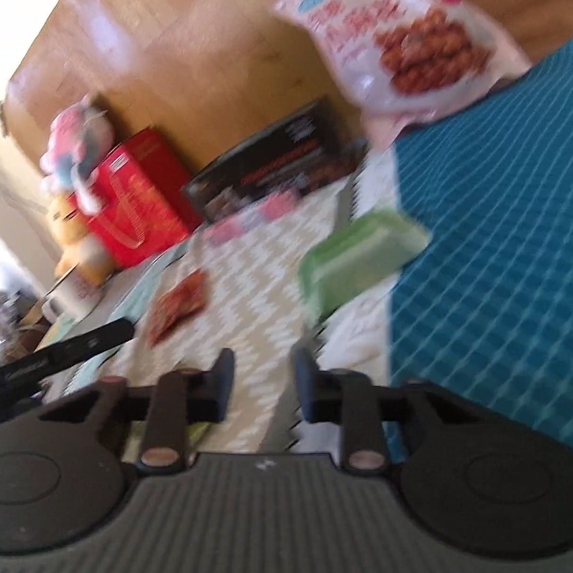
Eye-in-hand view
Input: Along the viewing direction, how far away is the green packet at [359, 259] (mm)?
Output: approximately 196 mm
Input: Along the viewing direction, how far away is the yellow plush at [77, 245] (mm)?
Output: approximately 653 mm
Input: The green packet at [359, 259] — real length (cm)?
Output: approximately 8.5 cm
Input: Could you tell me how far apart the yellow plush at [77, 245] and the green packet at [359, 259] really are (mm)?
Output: approximately 638 mm
